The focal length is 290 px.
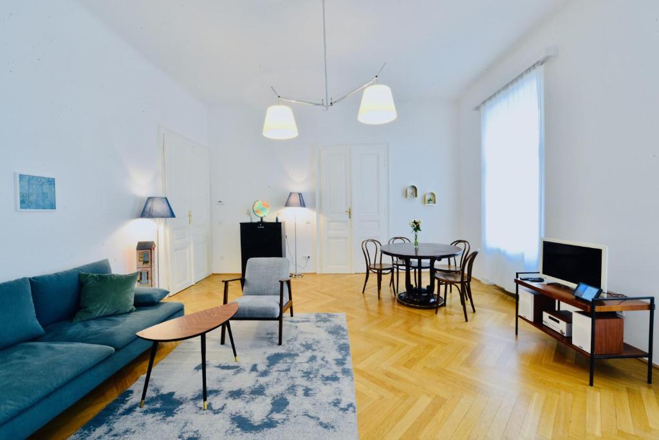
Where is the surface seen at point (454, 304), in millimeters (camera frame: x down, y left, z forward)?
(1160, -1713, 3955)

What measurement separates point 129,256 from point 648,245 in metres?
5.31

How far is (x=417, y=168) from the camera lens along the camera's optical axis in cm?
582

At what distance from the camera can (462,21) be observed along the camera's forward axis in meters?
3.30

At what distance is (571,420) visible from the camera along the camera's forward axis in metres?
1.77

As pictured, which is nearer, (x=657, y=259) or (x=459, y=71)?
(x=657, y=259)

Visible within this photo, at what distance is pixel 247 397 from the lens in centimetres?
202

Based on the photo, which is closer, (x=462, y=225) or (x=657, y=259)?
(x=657, y=259)

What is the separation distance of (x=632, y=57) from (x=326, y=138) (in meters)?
4.36

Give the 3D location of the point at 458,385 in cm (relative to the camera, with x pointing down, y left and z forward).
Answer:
(124, -97, 216)

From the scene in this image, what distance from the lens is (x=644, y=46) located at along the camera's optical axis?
2.32 meters

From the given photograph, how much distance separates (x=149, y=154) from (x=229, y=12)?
7.34 feet

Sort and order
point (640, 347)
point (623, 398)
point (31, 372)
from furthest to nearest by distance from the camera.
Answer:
point (640, 347) → point (623, 398) → point (31, 372)

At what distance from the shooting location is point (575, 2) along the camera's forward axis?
116 inches

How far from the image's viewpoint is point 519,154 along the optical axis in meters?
3.80

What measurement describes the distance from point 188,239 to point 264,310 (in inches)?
120

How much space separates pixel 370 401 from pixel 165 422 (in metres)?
1.32

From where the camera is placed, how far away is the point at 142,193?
3947 mm

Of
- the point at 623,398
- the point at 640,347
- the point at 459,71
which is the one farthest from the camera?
the point at 459,71

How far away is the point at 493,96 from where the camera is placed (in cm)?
441

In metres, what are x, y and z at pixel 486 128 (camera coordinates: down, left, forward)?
(-1.47, -2.53, 4.62)

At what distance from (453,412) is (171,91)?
549cm

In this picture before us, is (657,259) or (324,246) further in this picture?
(324,246)
